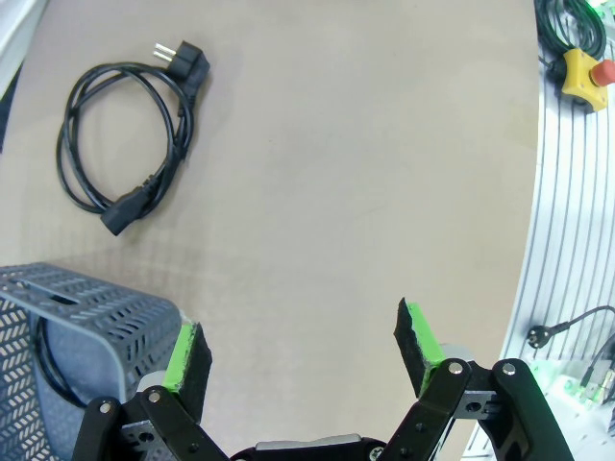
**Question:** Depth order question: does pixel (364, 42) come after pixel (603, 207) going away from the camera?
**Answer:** No

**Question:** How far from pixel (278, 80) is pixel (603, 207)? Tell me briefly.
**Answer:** My estimate is 53.6 cm.

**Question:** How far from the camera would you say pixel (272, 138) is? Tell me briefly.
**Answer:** About 29.1 cm from the camera.

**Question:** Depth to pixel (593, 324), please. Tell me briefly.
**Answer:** Maybe 43.5 cm.

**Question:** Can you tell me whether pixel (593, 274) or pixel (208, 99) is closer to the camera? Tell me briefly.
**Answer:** Pixel (208, 99) is nearer.

